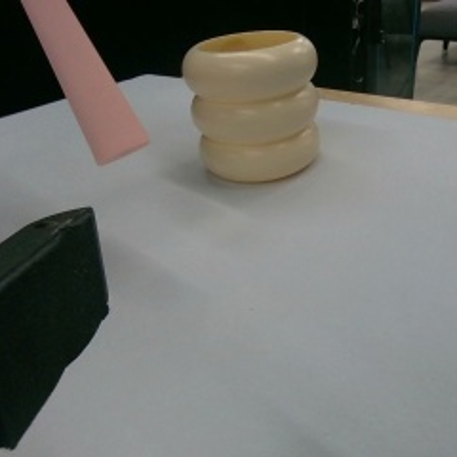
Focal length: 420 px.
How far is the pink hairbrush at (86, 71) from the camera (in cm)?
21.9
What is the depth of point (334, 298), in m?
0.22
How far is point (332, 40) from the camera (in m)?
1.48
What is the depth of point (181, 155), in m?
0.40
